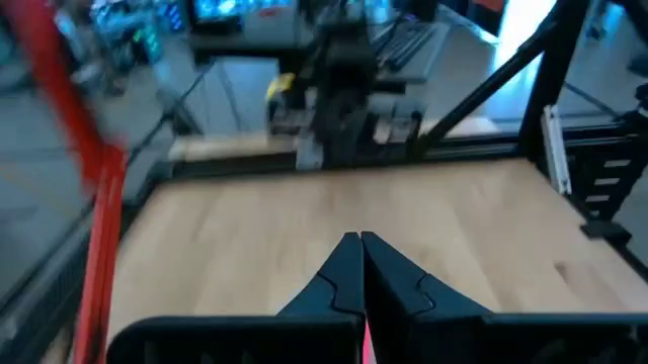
The nearer to the camera, of pixel <332, 59> and pixel <83, 156>, is pixel <83, 156>.
The segment joining pixel <83, 156> and pixel <602, 242> has a length of 0.600 m.
Looking through the camera, pixel <602, 242> is about 0.437 m away.
Pixel <377, 173> is at a depth of 0.598 m.
The z-distance from the camera to pixel <568, 295> is 0.380 m.
The camera depth at pixel <313, 109> is 0.383 m.
Looking through the camera, pixel <172, 158> is about 0.657 m away.
